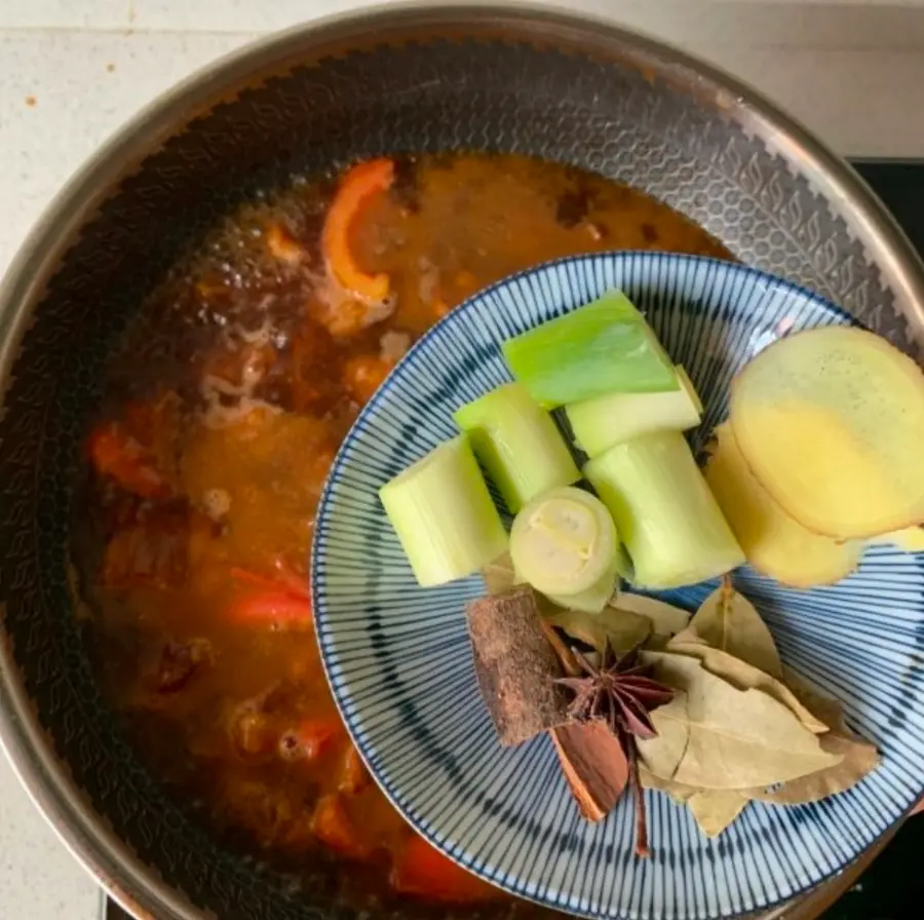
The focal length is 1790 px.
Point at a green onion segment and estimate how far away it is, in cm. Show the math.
Location: (590, 354)
Edges: (508, 360), (662, 348)
Size in the image = sqrt((662 - 508)^2 + (360 - 348)^2) = 154 px
True size: about 4.0 cm
Distance = focal length * true size / size in the image = 1790 * 4.0 / 154 = 46.5 cm
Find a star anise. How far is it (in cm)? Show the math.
Location: (619, 712)
Edges: (605, 646), (648, 853)
Size in the image = sqrt((648 - 605)^2 + (853 - 646)^2) = 211 px
True size: about 5.5 cm
Distance = focal length * true size / size in the image = 1790 * 5.5 / 211 = 46.7 cm
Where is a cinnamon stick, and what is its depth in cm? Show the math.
Location: (515, 666)
Edges: (497, 595), (534, 734)
Size in the image = sqrt((534 - 497)^2 + (734 - 595)^2) = 144 px
True size: about 3.7 cm
Distance = focal length * true size / size in the image = 1790 * 3.7 / 144 = 46.0 cm
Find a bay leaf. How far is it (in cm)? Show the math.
Location: (728, 732)
Edges: (642, 656), (822, 769)
Size in the image = sqrt((822 - 642)^2 + (769 - 656)^2) = 213 px
True size: about 5.5 cm
Distance = focal length * true size / size in the image = 1790 * 5.5 / 213 = 46.2 cm
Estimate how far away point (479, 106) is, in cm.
49.9
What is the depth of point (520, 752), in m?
0.484
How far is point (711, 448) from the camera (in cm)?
48.1
